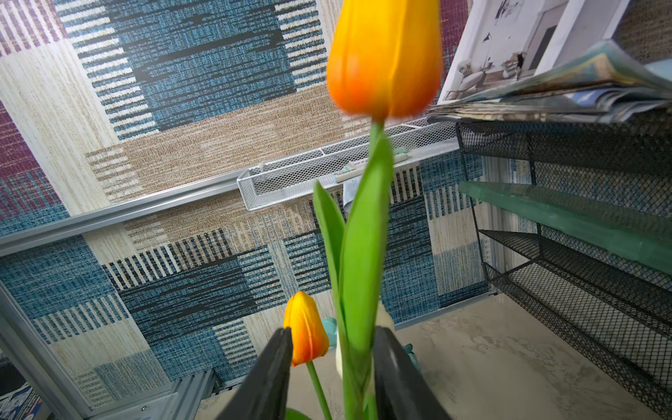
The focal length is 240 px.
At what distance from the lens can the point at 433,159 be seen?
19.87 inches

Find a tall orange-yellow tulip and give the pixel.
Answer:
(385,58)

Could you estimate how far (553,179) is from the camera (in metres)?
0.393

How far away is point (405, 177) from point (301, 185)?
0.755ft

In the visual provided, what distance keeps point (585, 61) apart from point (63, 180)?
2.300 ft

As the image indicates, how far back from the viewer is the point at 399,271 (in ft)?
1.854

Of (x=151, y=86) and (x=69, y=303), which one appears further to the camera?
(x=69, y=303)

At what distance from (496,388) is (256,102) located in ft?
1.983

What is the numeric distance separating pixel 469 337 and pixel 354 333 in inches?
19.50

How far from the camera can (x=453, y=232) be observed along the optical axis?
0.556m

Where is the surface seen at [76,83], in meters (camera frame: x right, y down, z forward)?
(-0.425, -0.193, 0.391)

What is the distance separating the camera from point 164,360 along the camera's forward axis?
1.802 ft

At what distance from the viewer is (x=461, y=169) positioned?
51.9cm

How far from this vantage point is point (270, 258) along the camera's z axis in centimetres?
51.8

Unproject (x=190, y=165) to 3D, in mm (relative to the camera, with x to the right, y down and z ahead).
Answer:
(-267, -75, 447)

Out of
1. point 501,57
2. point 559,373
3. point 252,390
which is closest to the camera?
point 252,390

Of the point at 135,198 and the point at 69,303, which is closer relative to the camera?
the point at 135,198

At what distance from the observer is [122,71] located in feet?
1.295
